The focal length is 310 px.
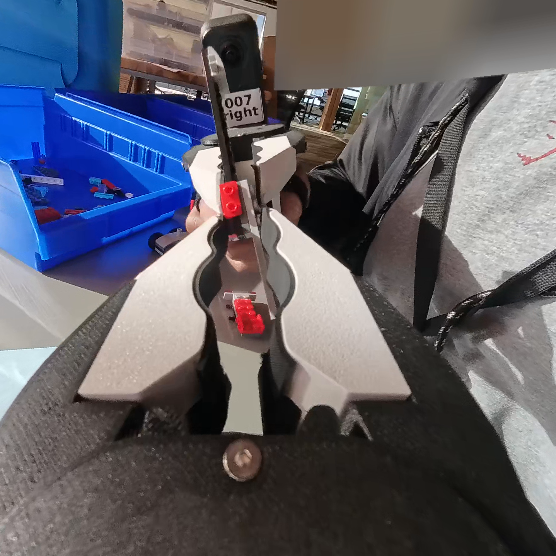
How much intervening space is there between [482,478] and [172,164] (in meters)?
0.404

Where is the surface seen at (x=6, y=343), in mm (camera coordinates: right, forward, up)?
(-186, 196, -43)

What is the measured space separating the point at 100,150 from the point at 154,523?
1.586 feet

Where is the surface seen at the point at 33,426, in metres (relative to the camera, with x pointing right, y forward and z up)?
(-0.047, 0.056, -0.027)

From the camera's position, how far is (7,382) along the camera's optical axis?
0.581ft

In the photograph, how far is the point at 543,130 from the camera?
0.188 meters

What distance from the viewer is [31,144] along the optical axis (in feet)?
1.372

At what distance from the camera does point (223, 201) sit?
131 millimetres

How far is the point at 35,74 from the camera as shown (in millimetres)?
452

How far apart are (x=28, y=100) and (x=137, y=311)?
525 mm

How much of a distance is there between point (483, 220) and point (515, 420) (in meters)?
0.121

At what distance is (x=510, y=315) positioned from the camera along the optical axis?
206 millimetres

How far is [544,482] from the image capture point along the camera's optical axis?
20.4cm

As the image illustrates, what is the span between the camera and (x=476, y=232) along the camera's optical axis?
0.223 m

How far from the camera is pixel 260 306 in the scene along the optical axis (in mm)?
308

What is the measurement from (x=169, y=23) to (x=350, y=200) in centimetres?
165.2

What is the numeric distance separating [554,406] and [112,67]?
0.779 metres

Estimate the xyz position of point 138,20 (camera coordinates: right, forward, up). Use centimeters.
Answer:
(-68.8, 132.5, 126.6)
